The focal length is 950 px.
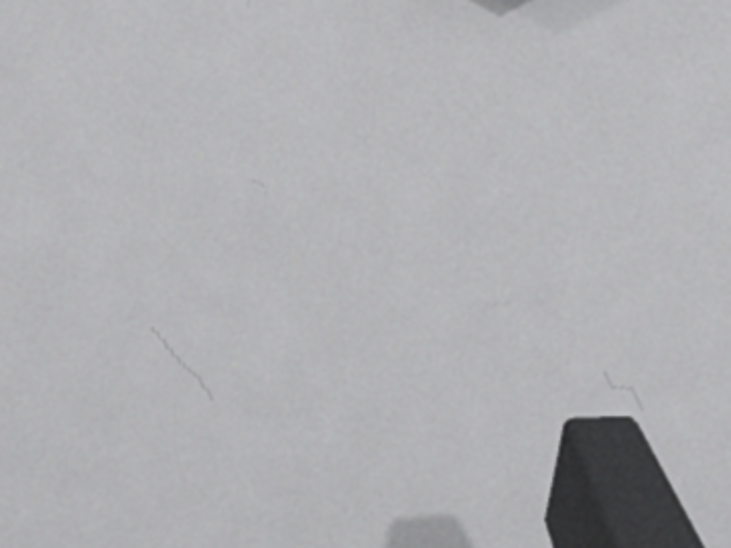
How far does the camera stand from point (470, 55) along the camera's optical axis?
7.88 inches

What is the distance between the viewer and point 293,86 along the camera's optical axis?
0.205 meters

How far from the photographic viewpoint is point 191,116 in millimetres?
207

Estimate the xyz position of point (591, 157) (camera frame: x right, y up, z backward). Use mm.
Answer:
(45, 23, -194)

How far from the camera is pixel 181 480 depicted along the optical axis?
19.6cm

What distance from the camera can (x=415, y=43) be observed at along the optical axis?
0.202 m

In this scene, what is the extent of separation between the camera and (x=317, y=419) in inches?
7.63

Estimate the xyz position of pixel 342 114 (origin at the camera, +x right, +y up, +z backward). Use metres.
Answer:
(-0.005, 0.033, -0.202)

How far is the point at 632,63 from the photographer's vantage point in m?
0.195

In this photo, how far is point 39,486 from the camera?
200 mm

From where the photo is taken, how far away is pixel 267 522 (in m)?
0.192
